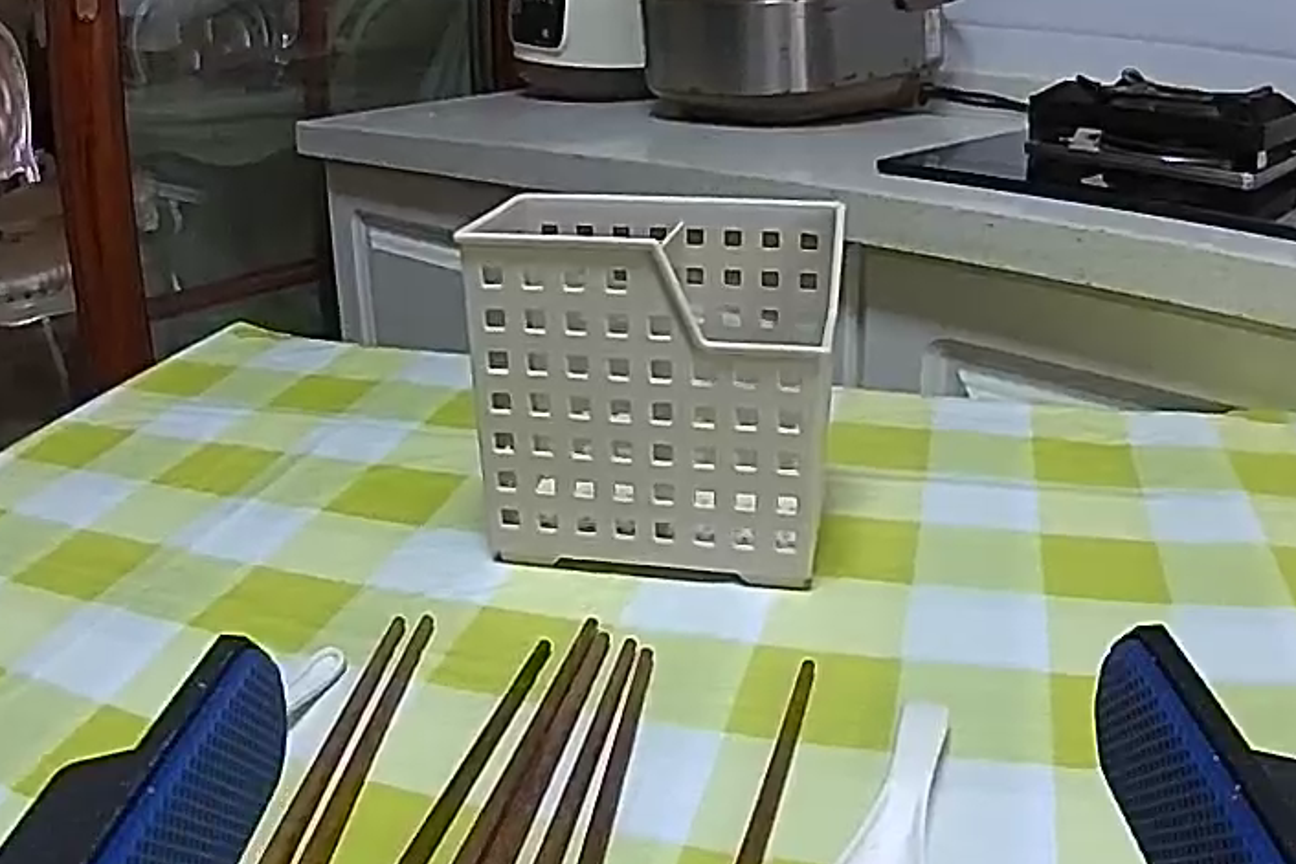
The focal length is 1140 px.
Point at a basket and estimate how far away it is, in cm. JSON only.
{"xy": [648, 342], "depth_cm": 44.3}
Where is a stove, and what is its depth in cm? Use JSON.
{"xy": [1128, 144], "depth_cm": 90.5}
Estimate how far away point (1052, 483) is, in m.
0.563
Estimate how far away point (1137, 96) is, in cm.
91.0
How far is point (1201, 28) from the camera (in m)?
1.158
